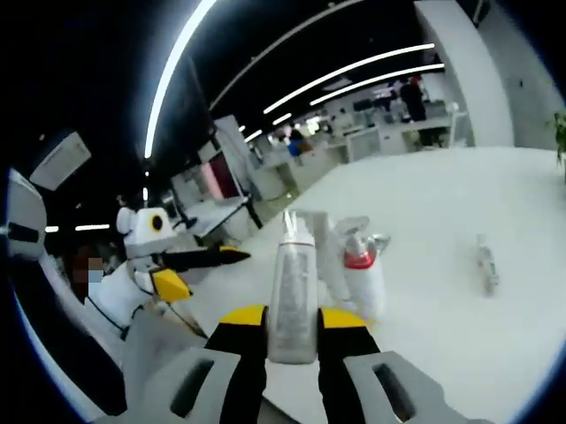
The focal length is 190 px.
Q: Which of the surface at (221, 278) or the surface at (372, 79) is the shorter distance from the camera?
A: the surface at (221, 278)
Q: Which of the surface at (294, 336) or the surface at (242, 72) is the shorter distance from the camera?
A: the surface at (294, 336)
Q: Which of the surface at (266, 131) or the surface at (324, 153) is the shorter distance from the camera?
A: the surface at (324, 153)
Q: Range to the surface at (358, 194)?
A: approximately 0.68 m
